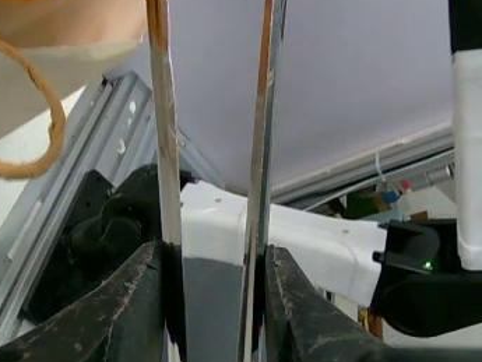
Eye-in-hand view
### right or left: the paper bag at (81, 31) position relative to gripper in the photo?
Left.

### Does pushing the gripper 50 cm ahead make its fingertips overshoot the paper bag at (81, 31)? Reply YES or NO.
YES.

